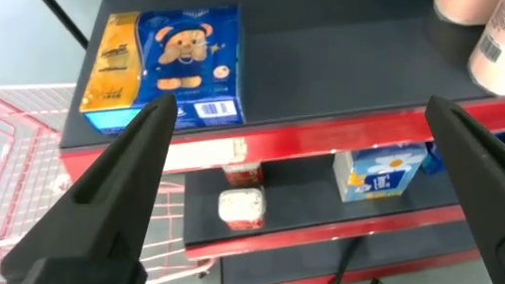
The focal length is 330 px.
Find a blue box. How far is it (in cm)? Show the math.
Location: (168, 53)
Edge pixels: (91, 74), (238, 65)
Size in pixels = √((238 - 91)² + (74 - 65)²) = 147 px
Physical size ≈ 15.8 cm
Depth = focal length × physical size / size in pixels = 330 × 15.8 / 147 = 35.5 cm
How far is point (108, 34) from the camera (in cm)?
38.2
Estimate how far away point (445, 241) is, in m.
1.019
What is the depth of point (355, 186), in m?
0.652
